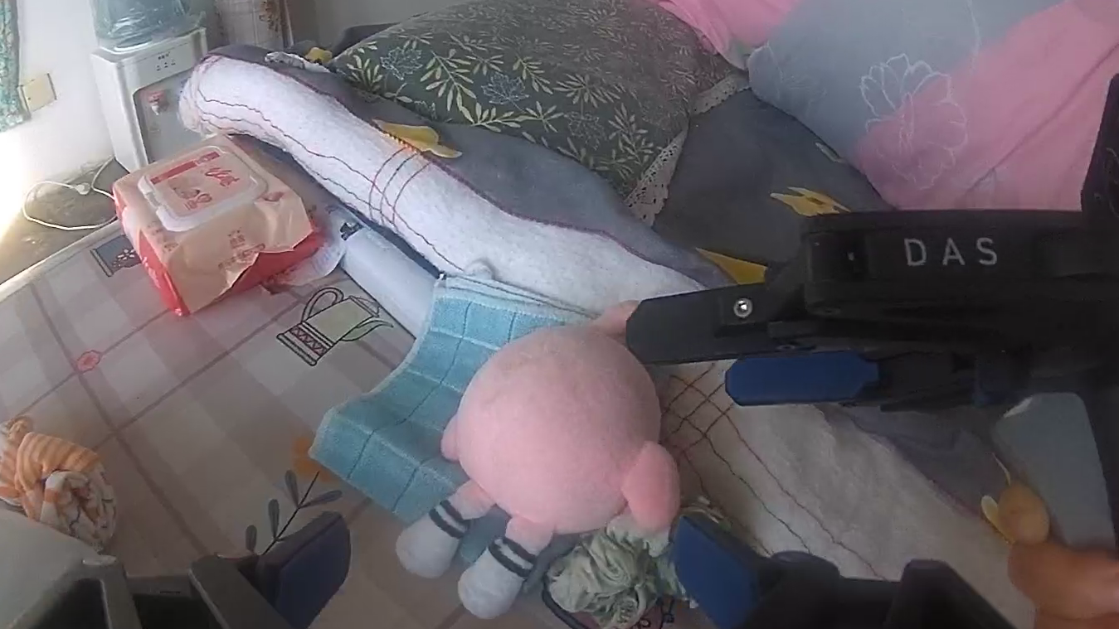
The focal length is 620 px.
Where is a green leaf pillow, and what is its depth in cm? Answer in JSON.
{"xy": [548, 70], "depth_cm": 43.5}
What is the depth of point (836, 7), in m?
0.434
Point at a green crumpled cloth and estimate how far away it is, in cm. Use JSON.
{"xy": [610, 572], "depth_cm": 23.4}
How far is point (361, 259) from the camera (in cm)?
39.0
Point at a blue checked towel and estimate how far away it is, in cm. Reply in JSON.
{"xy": [415, 406], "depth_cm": 31.7}
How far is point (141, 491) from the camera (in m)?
0.283
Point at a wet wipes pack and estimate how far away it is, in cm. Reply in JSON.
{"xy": [216, 220], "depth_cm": 35.2}
